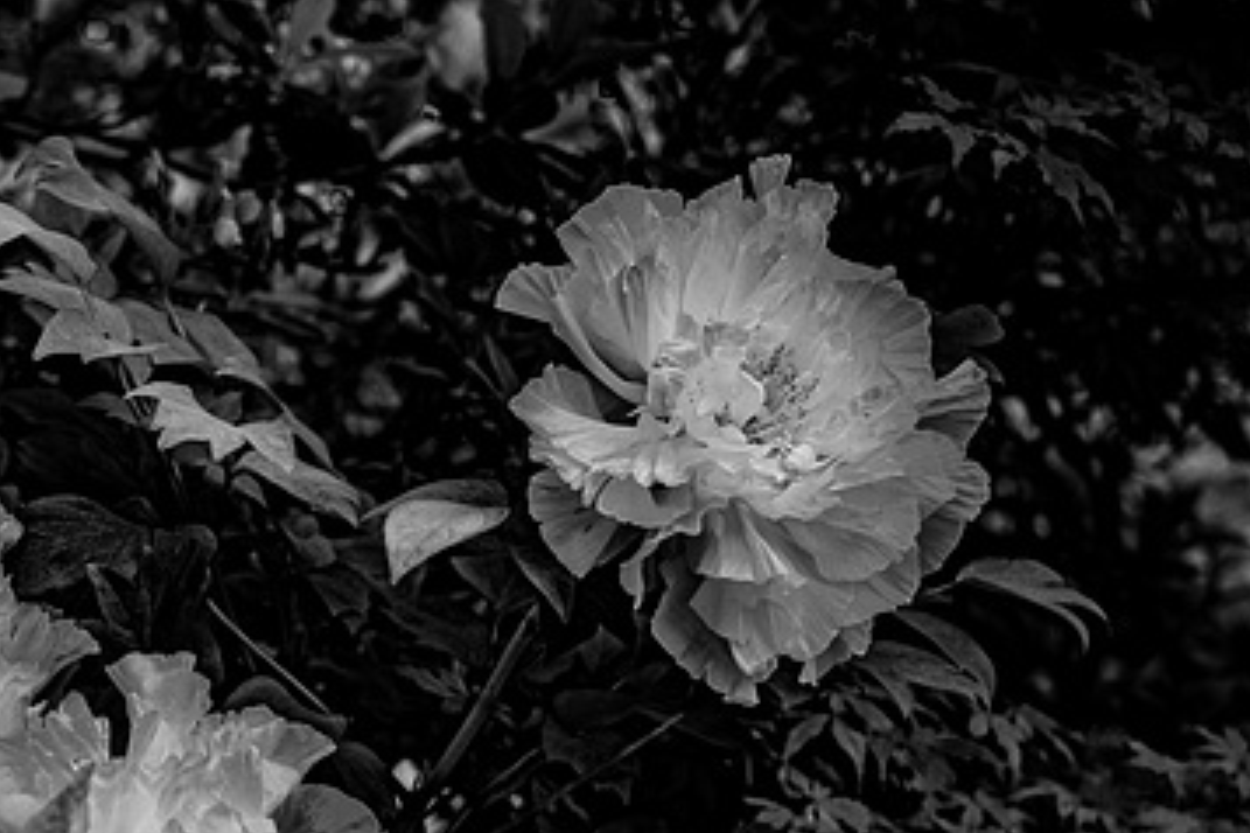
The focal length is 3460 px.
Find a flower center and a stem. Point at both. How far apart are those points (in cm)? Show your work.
Flower center: pixel (733, 383), depth ~ 104.7 cm
Stem: pixel (474, 722), depth ~ 111.4 cm
Gap in the image plane ~ 12.8 cm
Depth gap = 111.4 - 104.7 = 6.7 cm
Straight-line distance = sqrt(gap in the image plane**2 + depth gap**2) = sqrt(12.8**2 + 6.7**2) = 14.4 cm
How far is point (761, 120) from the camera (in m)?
1.442
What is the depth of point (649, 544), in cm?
104.0
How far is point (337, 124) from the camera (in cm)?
140.9
